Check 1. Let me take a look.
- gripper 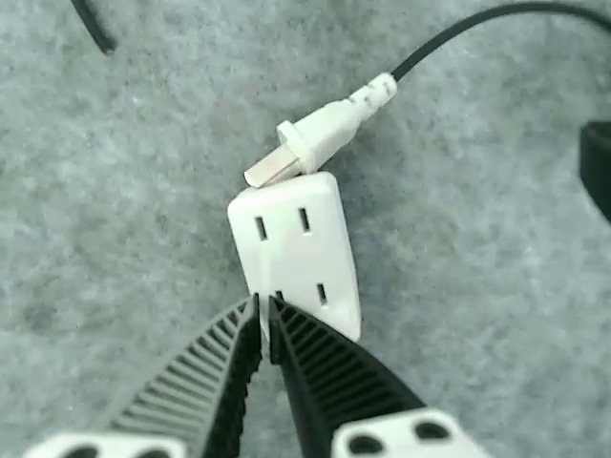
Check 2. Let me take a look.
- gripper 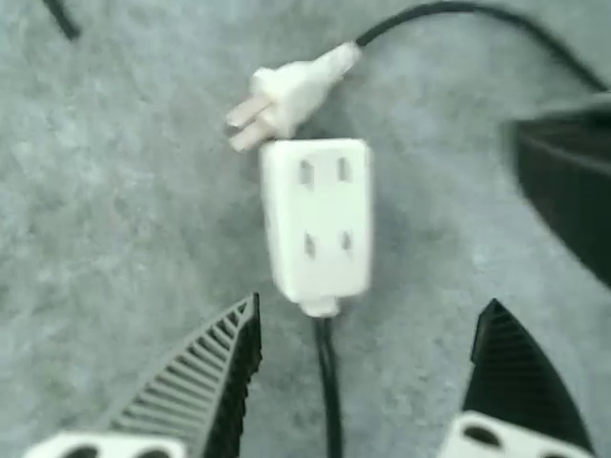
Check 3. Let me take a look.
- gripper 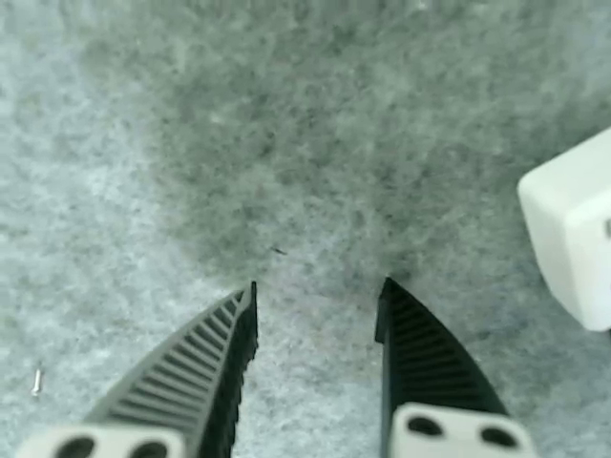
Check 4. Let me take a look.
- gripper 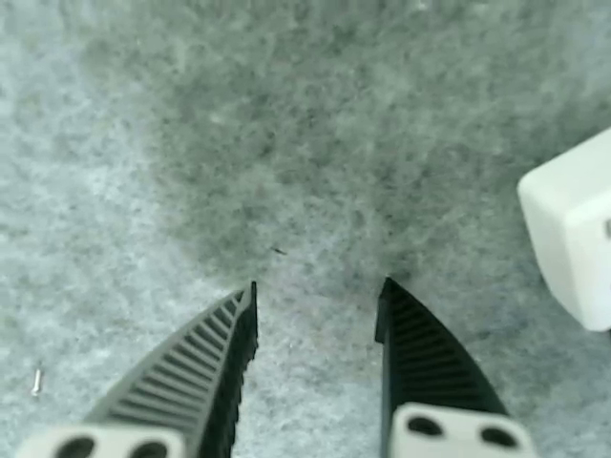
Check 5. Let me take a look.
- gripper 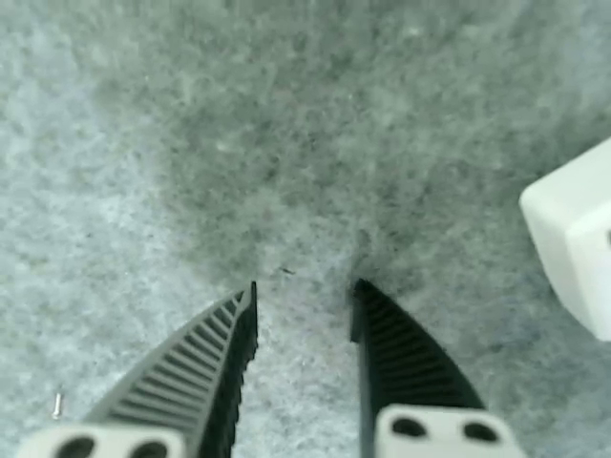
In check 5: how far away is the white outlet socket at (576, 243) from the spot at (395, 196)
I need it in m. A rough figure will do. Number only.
0.04
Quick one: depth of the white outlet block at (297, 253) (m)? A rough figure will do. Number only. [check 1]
0.11
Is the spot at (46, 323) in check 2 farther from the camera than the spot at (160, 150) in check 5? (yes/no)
Yes
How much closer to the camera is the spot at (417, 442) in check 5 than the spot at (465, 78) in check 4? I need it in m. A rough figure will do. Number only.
0.03
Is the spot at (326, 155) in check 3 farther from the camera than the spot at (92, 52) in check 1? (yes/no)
No
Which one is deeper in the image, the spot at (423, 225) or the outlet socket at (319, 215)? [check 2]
spot at (423, 225)
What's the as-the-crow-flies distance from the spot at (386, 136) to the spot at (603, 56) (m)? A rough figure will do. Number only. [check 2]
0.11
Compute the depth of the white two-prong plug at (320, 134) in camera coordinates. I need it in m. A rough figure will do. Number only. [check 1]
0.12
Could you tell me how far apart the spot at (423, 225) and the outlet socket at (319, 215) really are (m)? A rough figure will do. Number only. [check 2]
0.05
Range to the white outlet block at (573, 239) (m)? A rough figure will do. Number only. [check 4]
0.09
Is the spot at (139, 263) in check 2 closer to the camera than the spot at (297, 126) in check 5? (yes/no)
No
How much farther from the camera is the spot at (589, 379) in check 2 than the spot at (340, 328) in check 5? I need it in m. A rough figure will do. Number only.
0.05
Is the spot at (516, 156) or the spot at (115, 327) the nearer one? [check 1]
spot at (115, 327)
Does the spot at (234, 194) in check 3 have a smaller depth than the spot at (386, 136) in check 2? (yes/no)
Yes
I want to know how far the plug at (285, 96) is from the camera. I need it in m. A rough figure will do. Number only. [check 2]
0.14
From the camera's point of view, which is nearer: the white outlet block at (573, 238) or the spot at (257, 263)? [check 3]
white outlet block at (573, 238)
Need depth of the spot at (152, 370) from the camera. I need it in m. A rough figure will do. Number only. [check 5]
0.09
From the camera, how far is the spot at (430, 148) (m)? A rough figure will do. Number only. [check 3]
0.11
